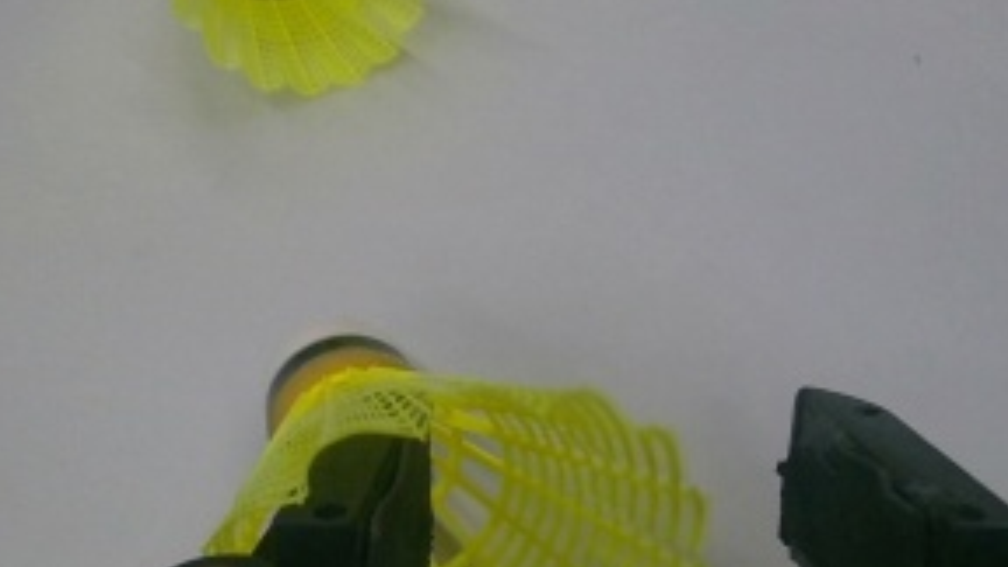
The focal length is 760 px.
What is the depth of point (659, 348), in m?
0.154
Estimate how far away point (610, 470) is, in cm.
13.9
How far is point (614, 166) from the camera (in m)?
0.182
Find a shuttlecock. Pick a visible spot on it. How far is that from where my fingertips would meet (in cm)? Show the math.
Where the fingertips would meet: at (604, 453), depth ≈ 11.2 cm
Shuttlecock: at (302, 29), depth ≈ 20.7 cm
Forward = object depth - fingertip depth = 20.7 - 11.2 = 9.5 cm
Right of the fingertips ≈ -7.5 cm
Down from the fingertips ≈ -10.9 cm
Distance = √(forward² + right² + down²) = √(9.5² + (-7.5)² + (-10.9)²) = 16.3 cm
